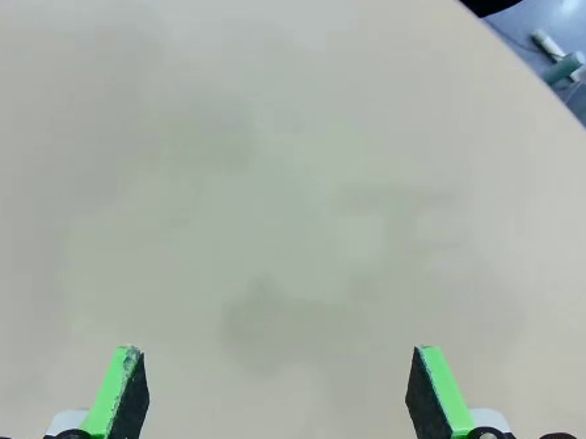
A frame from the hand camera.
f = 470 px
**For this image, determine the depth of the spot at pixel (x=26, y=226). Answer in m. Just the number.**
0.251

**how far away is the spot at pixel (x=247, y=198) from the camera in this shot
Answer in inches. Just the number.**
11.1

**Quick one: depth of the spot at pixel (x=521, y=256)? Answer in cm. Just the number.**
32.2

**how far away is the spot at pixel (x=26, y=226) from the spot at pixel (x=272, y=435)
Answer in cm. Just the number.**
19.4

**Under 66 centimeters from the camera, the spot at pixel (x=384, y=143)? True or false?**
true

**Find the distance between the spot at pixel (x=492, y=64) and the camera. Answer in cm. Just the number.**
34.0

